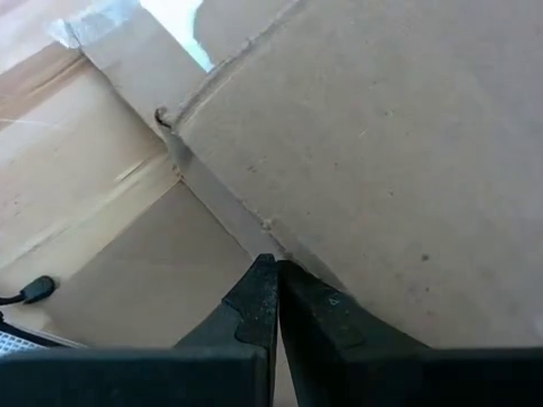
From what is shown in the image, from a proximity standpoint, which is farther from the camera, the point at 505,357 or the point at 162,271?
the point at 162,271

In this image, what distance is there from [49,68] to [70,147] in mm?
50

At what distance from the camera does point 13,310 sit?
0.194 m

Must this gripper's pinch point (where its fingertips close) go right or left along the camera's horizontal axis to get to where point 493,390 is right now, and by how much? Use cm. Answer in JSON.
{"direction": "right", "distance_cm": 2.0}

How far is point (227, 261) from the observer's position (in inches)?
8.74

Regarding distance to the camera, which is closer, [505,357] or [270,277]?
[505,357]

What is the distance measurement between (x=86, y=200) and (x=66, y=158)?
0.093 feet

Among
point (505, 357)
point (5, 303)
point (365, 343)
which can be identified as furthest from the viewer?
point (5, 303)

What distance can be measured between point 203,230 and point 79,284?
78mm

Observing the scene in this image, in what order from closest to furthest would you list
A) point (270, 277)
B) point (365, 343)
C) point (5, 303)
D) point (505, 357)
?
point (505, 357) < point (365, 343) < point (270, 277) < point (5, 303)

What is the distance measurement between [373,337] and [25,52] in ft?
0.818

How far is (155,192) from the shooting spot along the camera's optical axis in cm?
22.1

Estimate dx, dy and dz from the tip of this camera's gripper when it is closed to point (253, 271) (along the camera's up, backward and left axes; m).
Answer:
(0.003, 0.017, 0.006)

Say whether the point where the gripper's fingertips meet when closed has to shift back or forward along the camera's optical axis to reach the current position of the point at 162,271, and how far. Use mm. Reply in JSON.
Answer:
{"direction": "forward", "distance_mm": 105}

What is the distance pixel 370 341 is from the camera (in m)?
0.060

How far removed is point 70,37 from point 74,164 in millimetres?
78

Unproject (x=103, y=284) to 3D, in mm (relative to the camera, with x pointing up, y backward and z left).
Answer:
(-48, -207, 99)

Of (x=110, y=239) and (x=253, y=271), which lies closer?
(x=253, y=271)

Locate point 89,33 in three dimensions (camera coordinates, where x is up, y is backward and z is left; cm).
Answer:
(10.5, -21.6, 11.2)

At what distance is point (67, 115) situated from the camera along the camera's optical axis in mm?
213

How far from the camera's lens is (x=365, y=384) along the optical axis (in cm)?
5.0

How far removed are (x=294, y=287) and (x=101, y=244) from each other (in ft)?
0.541

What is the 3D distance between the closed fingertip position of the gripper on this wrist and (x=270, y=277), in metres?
0.021

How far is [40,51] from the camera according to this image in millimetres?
211

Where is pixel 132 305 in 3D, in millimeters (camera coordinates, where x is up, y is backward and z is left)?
(-60, -209, 82)

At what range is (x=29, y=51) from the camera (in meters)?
0.210

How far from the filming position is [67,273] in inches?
8.02
